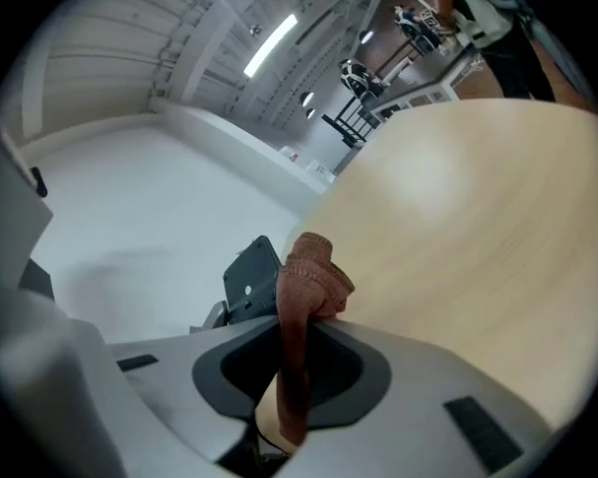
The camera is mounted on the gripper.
Of point [387, 286] and point [353, 141], the camera is farther from point [353, 141].
The cloth seen at [305, 279] lies at roughly 9.6 centimeters from the camera.
The depth of point [370, 247] is 28.9 centimeters.
